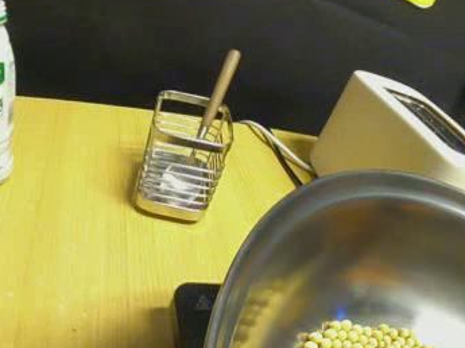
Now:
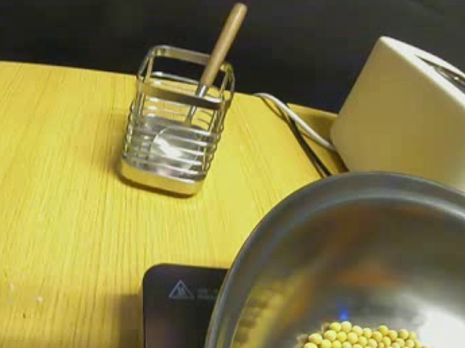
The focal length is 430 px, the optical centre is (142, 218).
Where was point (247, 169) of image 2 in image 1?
[239, 192]
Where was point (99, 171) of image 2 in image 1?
[116, 203]
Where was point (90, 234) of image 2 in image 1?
[117, 258]
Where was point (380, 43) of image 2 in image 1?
[354, 77]
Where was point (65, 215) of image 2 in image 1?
[94, 243]
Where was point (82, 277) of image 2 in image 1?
[116, 295]
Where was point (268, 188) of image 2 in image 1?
[259, 211]
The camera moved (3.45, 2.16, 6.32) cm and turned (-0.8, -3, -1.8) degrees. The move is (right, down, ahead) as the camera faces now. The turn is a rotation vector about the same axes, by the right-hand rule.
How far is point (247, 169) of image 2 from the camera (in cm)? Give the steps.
Same point in image 1: (239, 192)
Lens distortion: too large to triangulate
Depth: about 40.7 cm
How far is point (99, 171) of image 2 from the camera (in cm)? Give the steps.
Same point in image 1: (116, 203)
Lens distortion: too large to triangulate
Depth: about 36.9 cm
